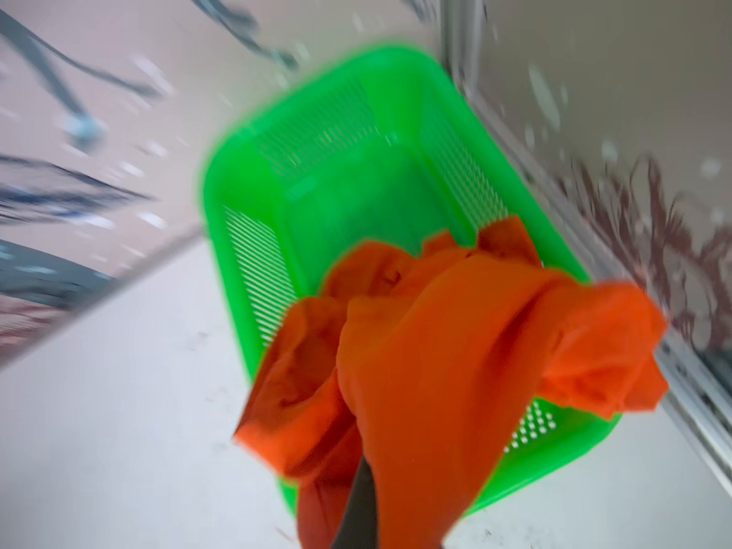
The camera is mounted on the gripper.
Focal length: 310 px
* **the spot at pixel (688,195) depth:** 8.7 inches.
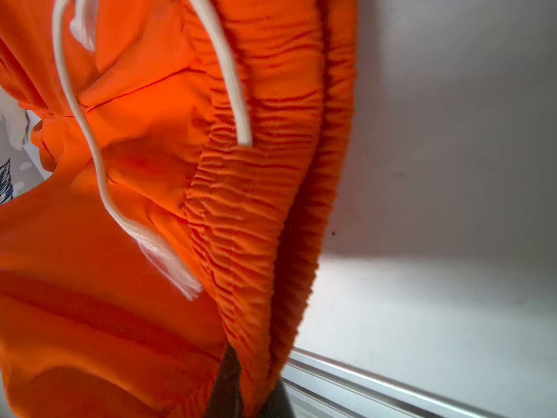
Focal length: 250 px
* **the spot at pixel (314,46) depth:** 2.5 inches.
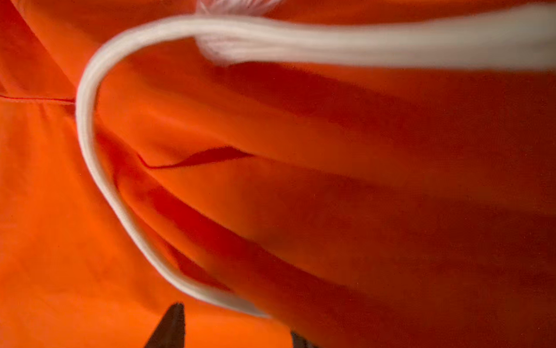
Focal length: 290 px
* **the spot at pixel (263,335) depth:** 5.0 inches.
